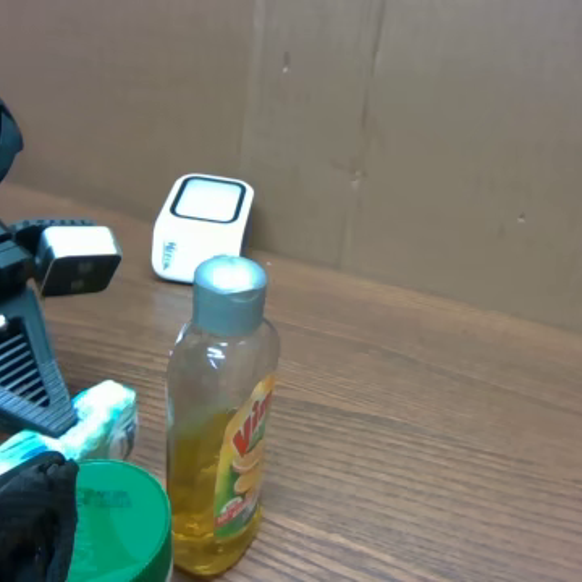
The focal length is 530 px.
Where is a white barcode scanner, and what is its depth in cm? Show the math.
Location: (206, 209)
Edges: (157, 218), (241, 239)
Apparent size = √((241 − 157)² + (239 − 218)²) = 87 px
Real size ≈ 9.0 cm
Distance from the camera = focal length × real size / apparent size = 530 × 9.0 / 87 = 54.8 cm
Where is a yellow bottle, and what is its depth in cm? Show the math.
Location: (228, 345)
Edges: (167, 410), (265, 421)
Apparent size = √((265 − 167)² + (421 − 410)²) = 99 px
Real size ≈ 4.4 cm
Distance from the camera = focal length × real size / apparent size = 530 × 4.4 / 99 = 23.6 cm
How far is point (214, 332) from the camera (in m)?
0.22
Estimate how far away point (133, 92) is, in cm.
65.4
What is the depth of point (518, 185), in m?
0.57
